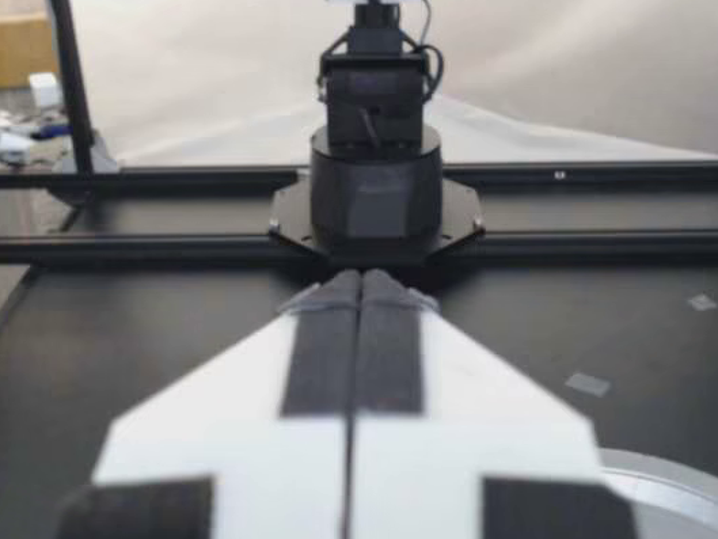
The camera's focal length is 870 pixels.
Who is nearer to the camera, pixel (137, 348) or pixel (56, 501)?

pixel (56, 501)

Range to pixel (111, 304)? Measure in mm. Leave out the unit.

739

What's the camera's distance to pixel (557, 198)? Measure in mm. Leave out the unit.

925

Which of pixel (572, 38) and pixel (251, 327) is the camera farther from?

pixel (572, 38)

What is the depth value of pixel (456, 245)? Measure in mm. Leave out the unit.

769

Taking depth into account, what's the distance between pixel (137, 348) and pixel (111, 304)? Measure in mm. Leave out the unit.

81

